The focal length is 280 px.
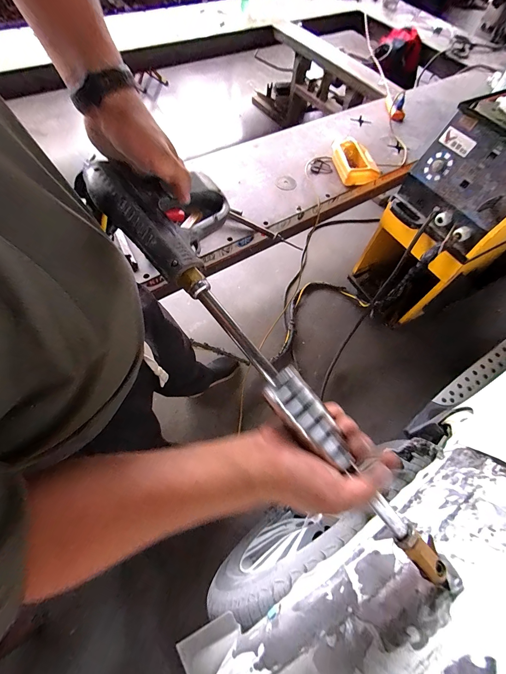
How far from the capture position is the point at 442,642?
0.24m

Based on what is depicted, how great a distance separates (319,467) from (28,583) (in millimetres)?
239

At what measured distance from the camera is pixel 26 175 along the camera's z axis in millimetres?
216

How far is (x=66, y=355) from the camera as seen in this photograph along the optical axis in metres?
0.25

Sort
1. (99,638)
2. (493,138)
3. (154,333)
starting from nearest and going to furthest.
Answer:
1. (154,333)
2. (493,138)
3. (99,638)

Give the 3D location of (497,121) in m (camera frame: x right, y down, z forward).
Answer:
(0.767, -0.676, 0.890)

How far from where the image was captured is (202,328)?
4.747 ft

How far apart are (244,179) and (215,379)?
2.928 ft

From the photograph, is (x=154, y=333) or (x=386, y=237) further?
(x=386, y=237)

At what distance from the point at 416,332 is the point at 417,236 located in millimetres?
527

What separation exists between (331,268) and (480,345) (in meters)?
0.85

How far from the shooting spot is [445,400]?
109.4 centimetres

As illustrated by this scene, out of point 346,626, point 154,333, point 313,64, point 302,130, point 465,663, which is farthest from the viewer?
point 313,64

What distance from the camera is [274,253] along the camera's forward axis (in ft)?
5.46

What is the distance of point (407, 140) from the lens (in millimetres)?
1426

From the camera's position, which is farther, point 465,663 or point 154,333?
point 154,333

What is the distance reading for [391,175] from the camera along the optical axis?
4.412 ft

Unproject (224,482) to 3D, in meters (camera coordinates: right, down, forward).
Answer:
(-0.026, 0.133, 0.259)

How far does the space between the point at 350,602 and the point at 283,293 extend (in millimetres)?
1425

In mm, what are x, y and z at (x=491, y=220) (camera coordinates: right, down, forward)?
(780, -382, 927)

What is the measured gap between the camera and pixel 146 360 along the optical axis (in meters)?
0.52

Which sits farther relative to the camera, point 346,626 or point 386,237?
point 386,237

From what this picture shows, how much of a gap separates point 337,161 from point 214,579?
157.0 cm
